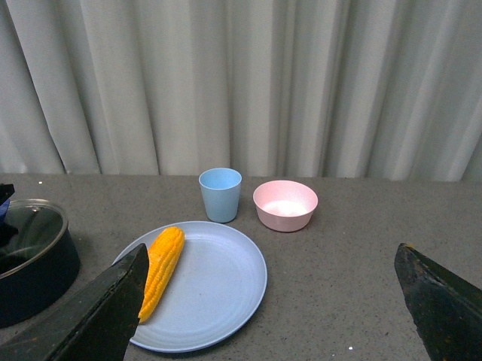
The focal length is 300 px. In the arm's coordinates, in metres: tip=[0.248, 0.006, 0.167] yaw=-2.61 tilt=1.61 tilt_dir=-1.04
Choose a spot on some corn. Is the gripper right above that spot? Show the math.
Corn: pixel (162, 264)
Where the gripper would land: below the image
Gap right in the image: about -0.122 m
Gap up in the image: about 0.235 m
Image right, in the arm's axes = (cos(yaw), sin(yaw)) = (cos(-2.61), sin(-2.61)) = (-0.862, -0.507)
Image up, in the arm's axes = (-sin(yaw), cos(yaw)) = (0.507, -0.862)
Move = gap right * image right + gap up * image up = -0.122 * (-0.862, -0.507) + 0.235 * (0.507, -0.862) = (0.224, -0.141) m
New position = tip + move = (0.248, 0.006) + (0.224, -0.141) = (0.472, -0.135) m
Length of the move = sqrt(0.224^2 + (-0.141)^2) = 0.265 m
Lined up (within 0.02 m)? 0.265 >= 0.02, so no
